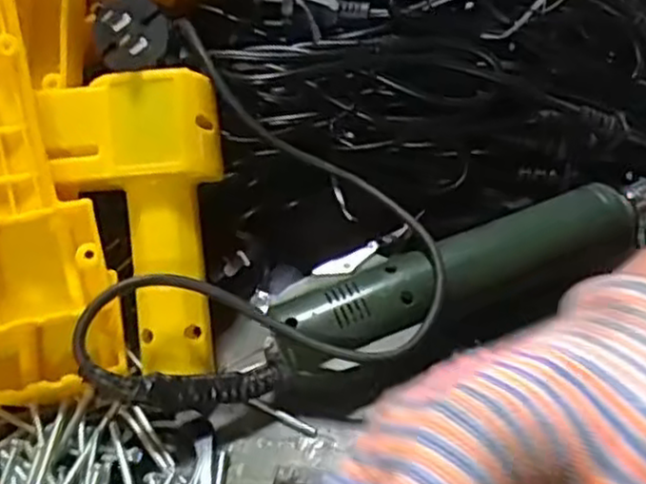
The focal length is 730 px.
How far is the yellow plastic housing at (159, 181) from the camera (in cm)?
33.2
